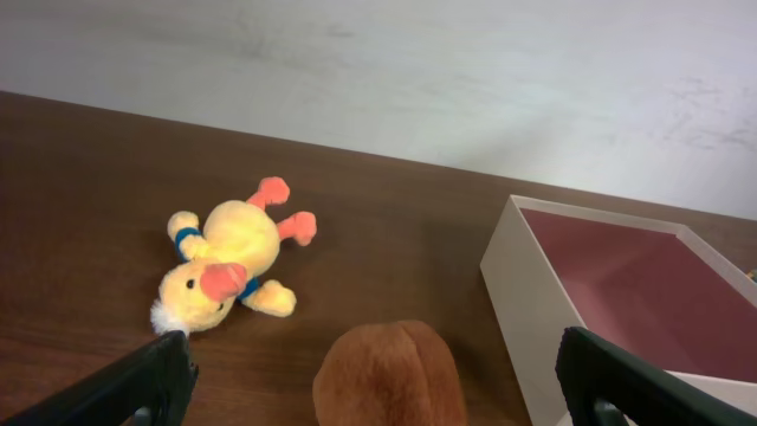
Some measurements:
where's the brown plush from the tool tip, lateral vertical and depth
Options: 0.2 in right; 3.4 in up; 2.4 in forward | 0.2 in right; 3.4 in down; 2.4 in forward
0.2 in right; 3.4 in down; 2.4 in forward
